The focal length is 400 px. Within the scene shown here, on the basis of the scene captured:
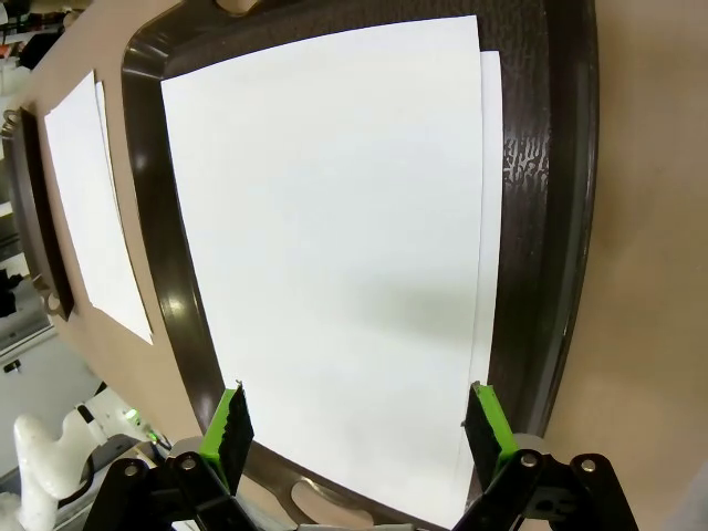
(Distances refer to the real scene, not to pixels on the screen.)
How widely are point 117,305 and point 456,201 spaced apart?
1.486ft

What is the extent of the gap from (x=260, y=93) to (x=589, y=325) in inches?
7.93

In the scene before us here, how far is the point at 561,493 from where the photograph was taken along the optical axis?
0.080m

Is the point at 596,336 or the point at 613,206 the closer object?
the point at 613,206

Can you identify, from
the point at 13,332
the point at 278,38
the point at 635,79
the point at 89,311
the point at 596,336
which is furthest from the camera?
the point at 13,332

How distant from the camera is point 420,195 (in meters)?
0.172

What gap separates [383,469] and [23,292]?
471.5 cm

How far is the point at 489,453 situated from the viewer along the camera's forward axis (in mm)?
103

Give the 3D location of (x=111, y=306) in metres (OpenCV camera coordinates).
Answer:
(-0.331, 0.039, 0.465)

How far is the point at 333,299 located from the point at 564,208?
133mm

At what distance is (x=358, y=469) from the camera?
27.5 cm

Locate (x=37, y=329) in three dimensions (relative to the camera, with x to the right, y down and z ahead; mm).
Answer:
(-3573, 571, 3398)

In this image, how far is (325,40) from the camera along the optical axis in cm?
16.6

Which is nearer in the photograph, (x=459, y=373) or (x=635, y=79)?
(x=635, y=79)

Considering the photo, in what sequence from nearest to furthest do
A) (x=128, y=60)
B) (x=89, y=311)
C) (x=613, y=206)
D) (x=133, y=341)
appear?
(x=613, y=206)
(x=128, y=60)
(x=133, y=341)
(x=89, y=311)

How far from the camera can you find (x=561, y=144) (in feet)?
0.420

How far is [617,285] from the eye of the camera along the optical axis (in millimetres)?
140

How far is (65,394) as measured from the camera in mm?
3659

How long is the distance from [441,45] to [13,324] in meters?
4.839

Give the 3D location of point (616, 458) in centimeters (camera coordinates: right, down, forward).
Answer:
(13.6, 9.5, 16.2)

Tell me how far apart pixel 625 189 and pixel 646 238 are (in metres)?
0.021

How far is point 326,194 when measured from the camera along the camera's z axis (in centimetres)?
20.0

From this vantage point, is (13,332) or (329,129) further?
(13,332)
